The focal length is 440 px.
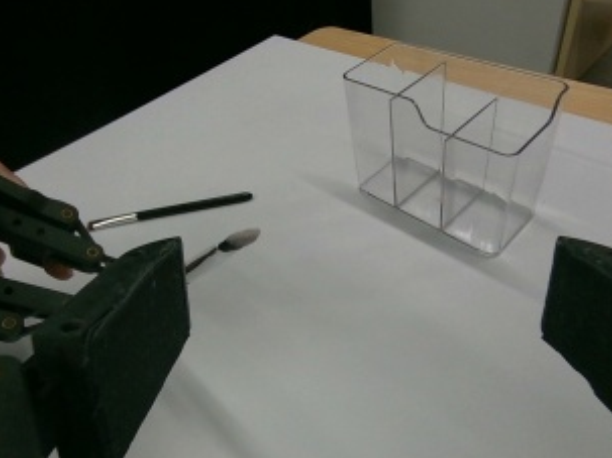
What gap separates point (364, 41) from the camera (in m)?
0.615

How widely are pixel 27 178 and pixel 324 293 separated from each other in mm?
359

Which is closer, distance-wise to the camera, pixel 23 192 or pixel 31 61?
pixel 23 192

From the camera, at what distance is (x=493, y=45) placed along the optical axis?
1464 millimetres

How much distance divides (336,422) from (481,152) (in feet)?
0.557

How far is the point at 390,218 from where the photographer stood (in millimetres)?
336

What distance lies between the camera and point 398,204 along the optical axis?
33.3 centimetres

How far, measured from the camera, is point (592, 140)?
1.165ft

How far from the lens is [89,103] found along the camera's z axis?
130.4 centimetres

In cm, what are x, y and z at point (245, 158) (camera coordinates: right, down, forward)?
(-5.8, -6.8, 42.7)

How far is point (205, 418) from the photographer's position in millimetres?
250

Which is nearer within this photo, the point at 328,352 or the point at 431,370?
the point at 431,370

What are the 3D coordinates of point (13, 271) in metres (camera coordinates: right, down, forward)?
(-0.238, 0.035, 0.367)

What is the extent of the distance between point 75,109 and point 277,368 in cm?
127.4

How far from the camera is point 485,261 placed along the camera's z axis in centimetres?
29.1

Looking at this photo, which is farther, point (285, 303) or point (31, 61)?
point (31, 61)

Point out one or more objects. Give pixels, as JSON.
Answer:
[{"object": "clear three-part organizer", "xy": [449, 150]}]

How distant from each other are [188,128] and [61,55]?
950 mm
